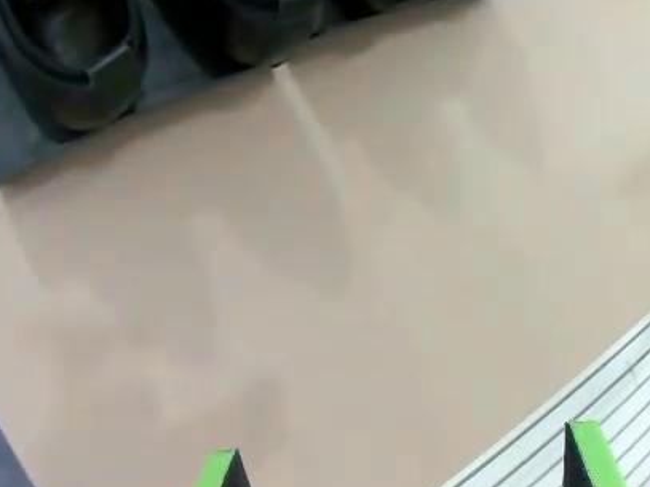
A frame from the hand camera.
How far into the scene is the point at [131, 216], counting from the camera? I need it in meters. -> 0.394 meters.
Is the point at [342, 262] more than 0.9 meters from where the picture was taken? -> No.
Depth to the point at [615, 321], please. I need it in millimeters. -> 499 millimeters.
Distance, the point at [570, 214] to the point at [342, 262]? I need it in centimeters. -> 22.7 centimeters.
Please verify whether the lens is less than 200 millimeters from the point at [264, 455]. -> No.
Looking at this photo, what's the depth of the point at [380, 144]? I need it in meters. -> 0.456 meters.
